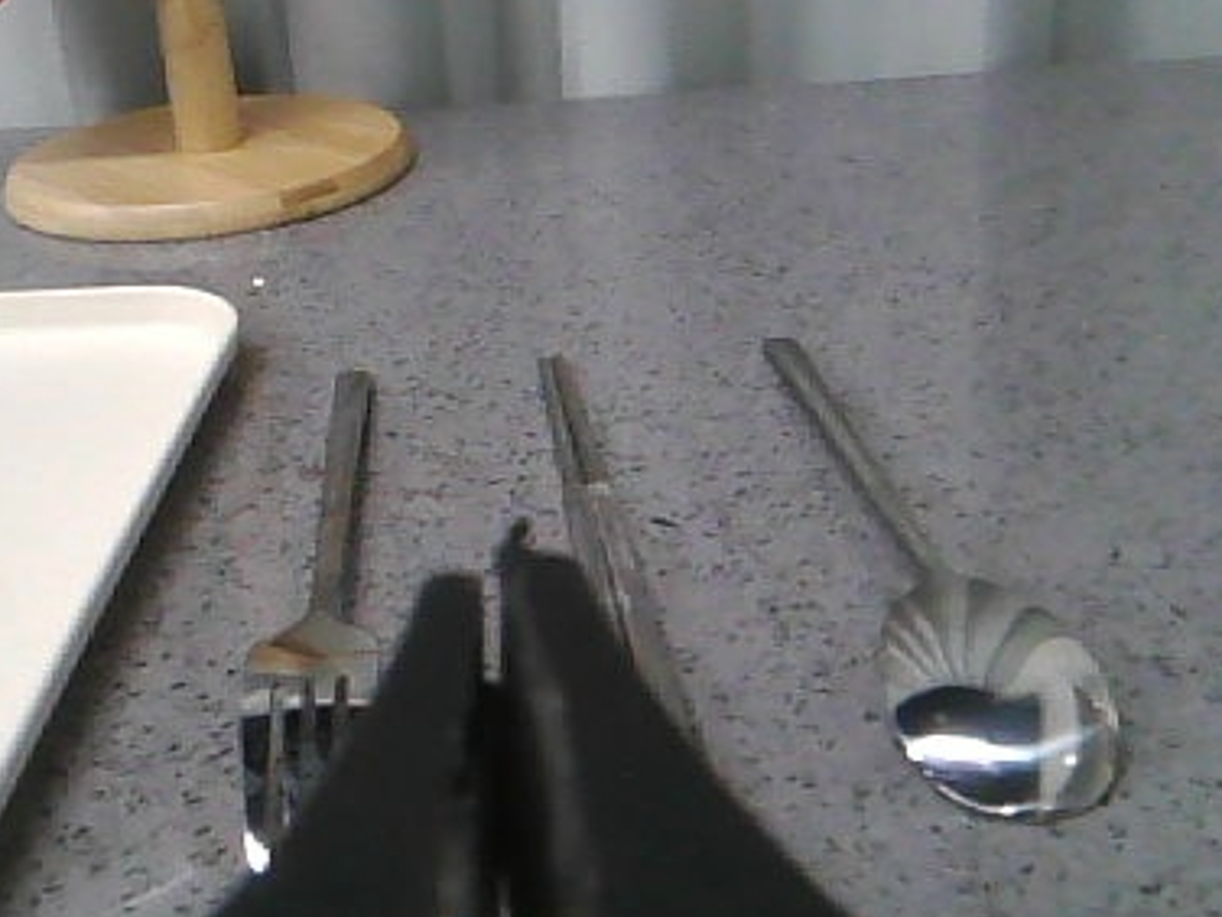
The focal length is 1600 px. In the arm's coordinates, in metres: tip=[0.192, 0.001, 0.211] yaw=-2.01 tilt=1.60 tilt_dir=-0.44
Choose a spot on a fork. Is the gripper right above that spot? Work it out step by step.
Fork: at (307, 681)
Where the gripper would land: below the picture
Offset right in the picture: about -0.039 m
Offset up in the picture: about 0.123 m
Picture right, in the arm's axes = (cos(yaw), sin(yaw)) = (cos(-2.01), sin(-2.01)) = (-0.425, -0.905)
Picture up, in the arm's axes = (-sin(yaw), cos(yaw)) = (0.905, -0.425)
Move = offset right * picture right + offset up * picture up = -0.039 * (-0.425, -0.905) + 0.123 * (0.905, -0.425) = (0.128, -0.017) m
Goal = tip + move = (0.192, 0.001) + (0.128, -0.017) = (0.320, -0.016) m
Length of the move = sqrt(0.128^2 + (-0.017)^2) = 0.129 m
Lined up (within 0.02 m)? 0.129 >= 0.02, so no
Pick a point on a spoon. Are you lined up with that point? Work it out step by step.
Spoon: at (999, 704)
Where the gripper would land: below the picture
Offset right in the picture: about 0.075 m
Offset up in the picture: about 0.131 m
Picture right, in the arm's axes = (cos(yaw), sin(yaw)) = (cos(-2.01), sin(-2.01)) = (-0.425, -0.905)
Picture up, in the arm's axes = (-sin(yaw), cos(yaw)) = (0.905, -0.425)
Move = offset right * picture right + offset up * picture up = 0.075 * (-0.425, -0.905) + 0.131 * (0.905, -0.425) = (0.087, -0.124) m
Goal = tip + move = (0.192, 0.001) + (0.087, -0.124) = (0.279, -0.123) m
Length of the move = sqrt(0.087^2 + (-0.124)^2) = 0.151 m
Lined up (within 0.02 m)? 0.151 >= 0.02, so no
